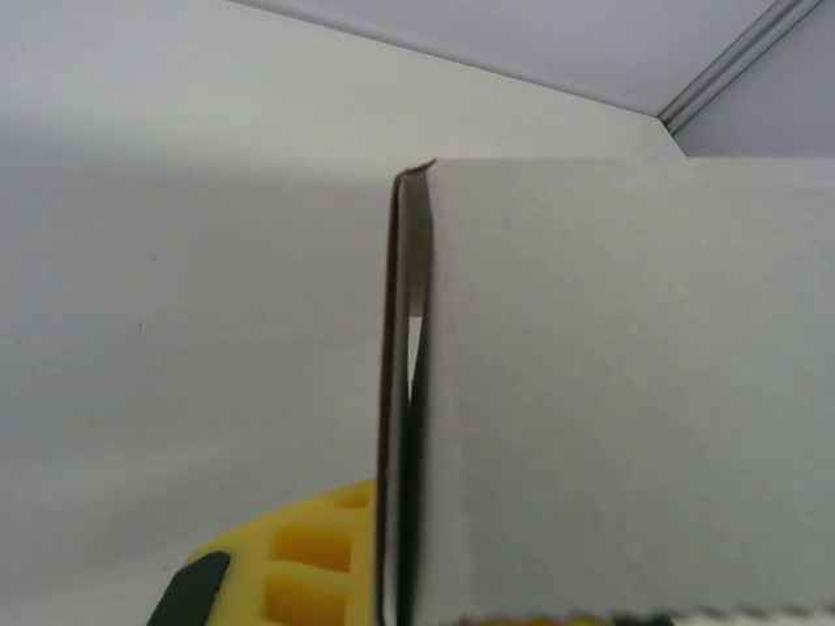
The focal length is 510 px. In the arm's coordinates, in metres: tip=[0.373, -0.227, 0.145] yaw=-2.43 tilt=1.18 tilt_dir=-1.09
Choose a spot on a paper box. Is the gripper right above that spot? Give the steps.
Paper box: pixel (626, 391)
Where the gripper would land: (423, 502)
Gap right in the image ≈ -0.001 m
Gap up in the image ≈ -0.002 m
Image right, in the arm's axes = (cos(yaw), sin(yaw)) = (cos(-2.43), sin(-2.43)) = (-0.757, -0.653)
Image up, in the arm's axes = (-sin(yaw), cos(yaw)) = (0.653, -0.757)
Move = gap right * image right + gap up * image up = -0.001 * (-0.757, -0.653) + (-0.002) * (0.653, -0.757) = (-0.001, 0.002) m
Goal = tip + move = (0.373, -0.227) + (-0.001, 0.002) = (0.372, -0.225) m
Distance to move = sqrt((-0.001)^2 + 0.002^2) = 0.002 m
Lined up (within 0.02 m)? 0.002 < 0.02, so yes
